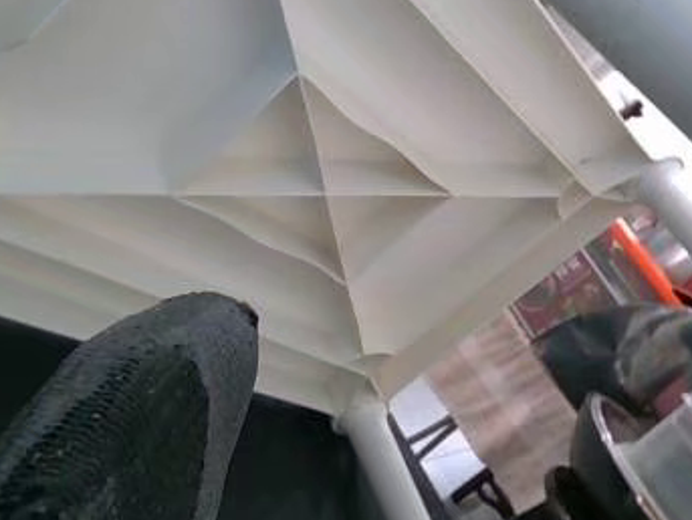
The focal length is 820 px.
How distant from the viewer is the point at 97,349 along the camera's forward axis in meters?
0.08

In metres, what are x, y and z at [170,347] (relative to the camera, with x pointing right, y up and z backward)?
(-0.016, -0.008, -0.080)

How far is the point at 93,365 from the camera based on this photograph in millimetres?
77

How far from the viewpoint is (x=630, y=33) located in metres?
0.11

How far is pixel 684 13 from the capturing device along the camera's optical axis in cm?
10.0

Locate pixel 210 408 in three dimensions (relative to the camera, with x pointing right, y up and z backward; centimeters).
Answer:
(-1.4, -1.5, -8.6)

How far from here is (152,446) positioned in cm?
7.4

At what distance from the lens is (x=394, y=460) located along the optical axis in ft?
2.58

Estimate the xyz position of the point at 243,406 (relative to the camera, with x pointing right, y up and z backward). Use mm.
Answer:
(-12, -18, -102)

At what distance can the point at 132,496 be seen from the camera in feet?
0.23

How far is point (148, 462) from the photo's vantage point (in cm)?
7.3

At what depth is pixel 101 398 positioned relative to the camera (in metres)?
0.07
